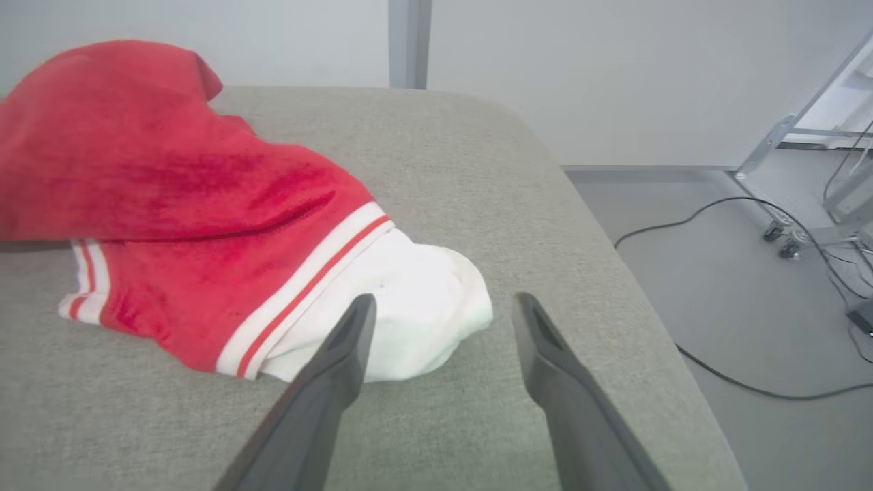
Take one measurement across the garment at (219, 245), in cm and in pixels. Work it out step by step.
Real span ≈ 11.9 cm
Edges: (150, 338), (296, 145)
Span in the image = √((296 - 150)² + (338 - 145)²) = 242 px
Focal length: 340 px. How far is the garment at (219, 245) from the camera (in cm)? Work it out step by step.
Distance = focal length × real span / span in the image = 340 × 11.9 / 242 = 16.7 cm
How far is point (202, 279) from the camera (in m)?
0.162
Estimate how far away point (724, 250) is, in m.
0.845
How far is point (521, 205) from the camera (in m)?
0.271
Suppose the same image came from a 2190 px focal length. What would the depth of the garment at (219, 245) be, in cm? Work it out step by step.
Distance = focal length × real span / span in the image = 2190 × 11.9 / 242 = 107.7 cm
